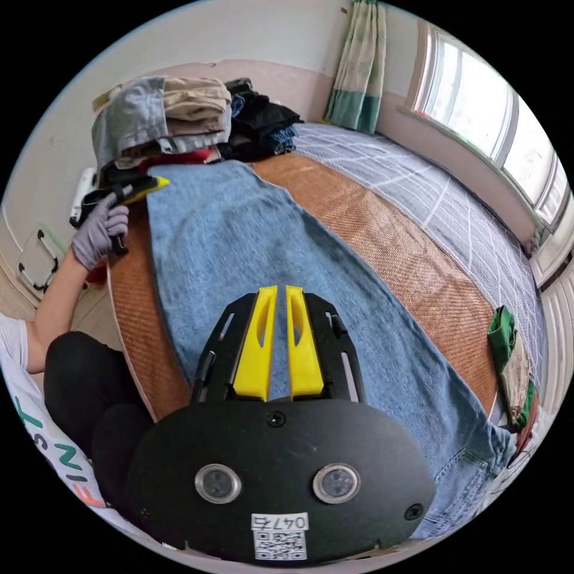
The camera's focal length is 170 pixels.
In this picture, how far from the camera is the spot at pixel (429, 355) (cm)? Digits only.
22.4
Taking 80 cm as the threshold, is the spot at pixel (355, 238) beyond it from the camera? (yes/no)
no
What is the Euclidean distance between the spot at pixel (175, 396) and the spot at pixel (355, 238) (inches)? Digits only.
17.8
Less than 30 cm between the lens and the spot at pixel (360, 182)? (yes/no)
no
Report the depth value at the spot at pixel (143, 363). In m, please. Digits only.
0.190
